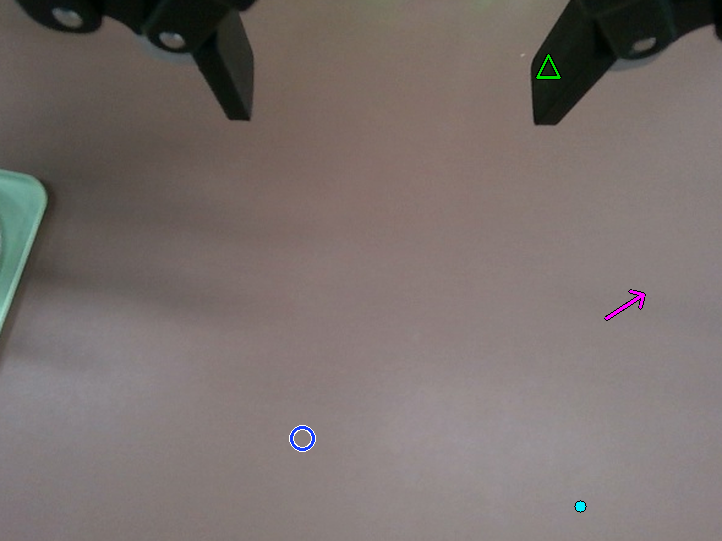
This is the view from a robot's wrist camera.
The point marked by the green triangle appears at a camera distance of 13.8 centimeters.
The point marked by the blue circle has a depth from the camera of 54.1 centimeters.
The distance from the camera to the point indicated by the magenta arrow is 60.8 centimeters.
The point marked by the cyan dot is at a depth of 54.5 centimeters.
